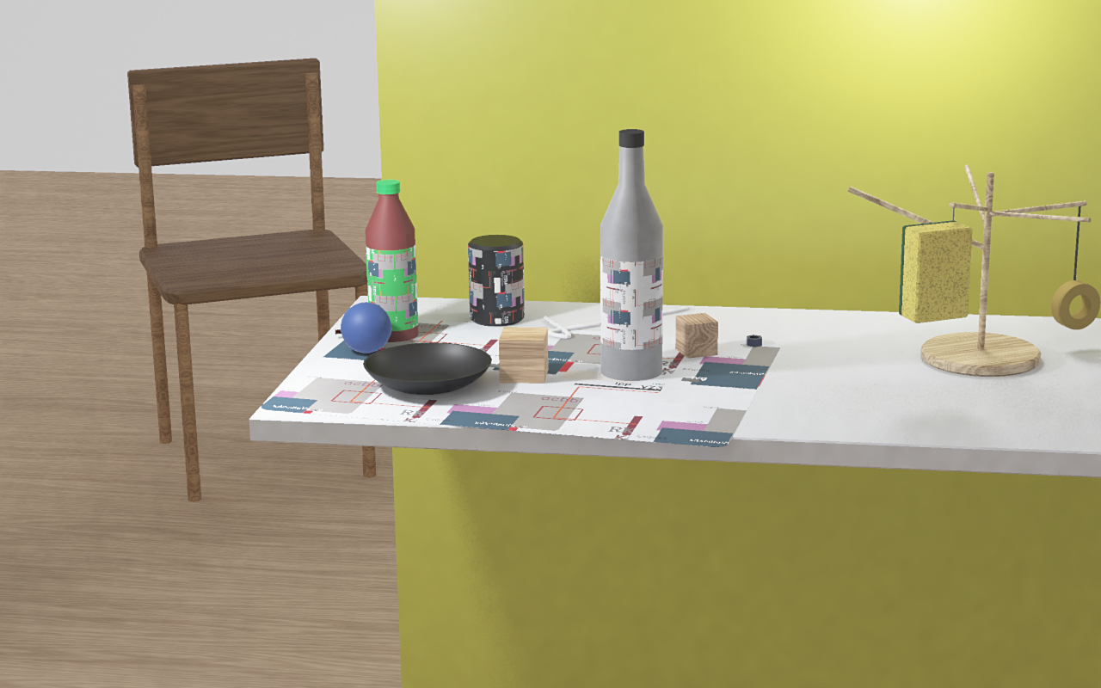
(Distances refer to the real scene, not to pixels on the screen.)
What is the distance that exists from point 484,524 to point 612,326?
0.767m

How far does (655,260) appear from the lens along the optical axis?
2.334 meters

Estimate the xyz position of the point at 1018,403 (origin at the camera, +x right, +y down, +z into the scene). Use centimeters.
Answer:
(54.8, 7.0, 227.0)

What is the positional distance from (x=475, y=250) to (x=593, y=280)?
0.362 metres

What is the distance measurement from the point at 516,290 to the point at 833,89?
558 mm

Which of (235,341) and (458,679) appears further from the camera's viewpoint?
(235,341)

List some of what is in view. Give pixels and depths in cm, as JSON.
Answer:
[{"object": "block", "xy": [696, 335], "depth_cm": 244.5}, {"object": "bottle", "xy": [392, 261], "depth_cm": 250.1}]

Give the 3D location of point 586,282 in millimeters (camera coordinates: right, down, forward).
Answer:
(53, -92, 2895)

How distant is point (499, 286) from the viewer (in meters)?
2.574

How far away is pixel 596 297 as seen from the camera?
2900mm

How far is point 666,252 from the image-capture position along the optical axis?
286.2 cm

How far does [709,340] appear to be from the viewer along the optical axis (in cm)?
245.3

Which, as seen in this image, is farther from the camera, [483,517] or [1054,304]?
[483,517]

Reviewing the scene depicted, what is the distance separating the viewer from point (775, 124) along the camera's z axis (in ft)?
9.124

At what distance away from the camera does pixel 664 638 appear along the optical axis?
10.001 feet

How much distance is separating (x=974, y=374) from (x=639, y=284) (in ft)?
1.395

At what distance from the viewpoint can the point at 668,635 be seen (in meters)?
3.045

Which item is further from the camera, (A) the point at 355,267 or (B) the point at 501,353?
(A) the point at 355,267
